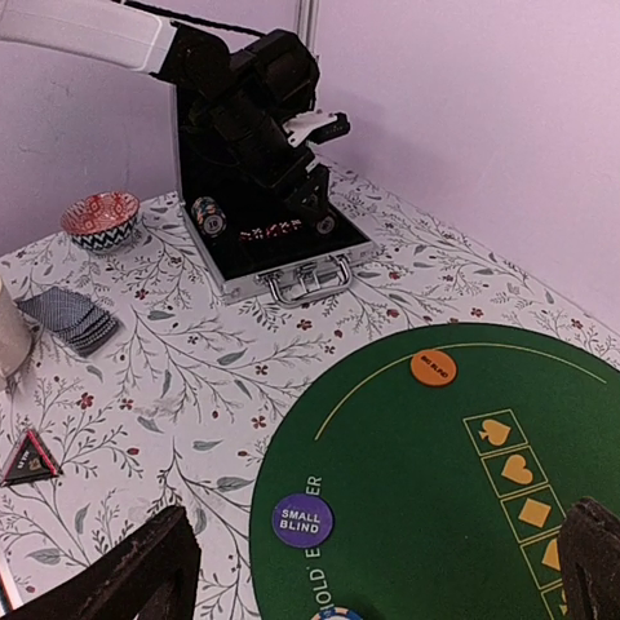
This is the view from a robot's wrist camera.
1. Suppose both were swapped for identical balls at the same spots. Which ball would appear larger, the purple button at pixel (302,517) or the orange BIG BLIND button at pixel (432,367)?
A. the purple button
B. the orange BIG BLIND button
A
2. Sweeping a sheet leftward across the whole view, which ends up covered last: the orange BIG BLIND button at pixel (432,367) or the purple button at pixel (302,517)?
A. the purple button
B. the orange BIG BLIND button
A
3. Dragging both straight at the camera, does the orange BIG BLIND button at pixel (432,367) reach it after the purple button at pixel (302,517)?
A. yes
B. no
A
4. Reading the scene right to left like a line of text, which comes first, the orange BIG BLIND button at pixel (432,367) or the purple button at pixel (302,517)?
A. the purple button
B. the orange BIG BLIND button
B
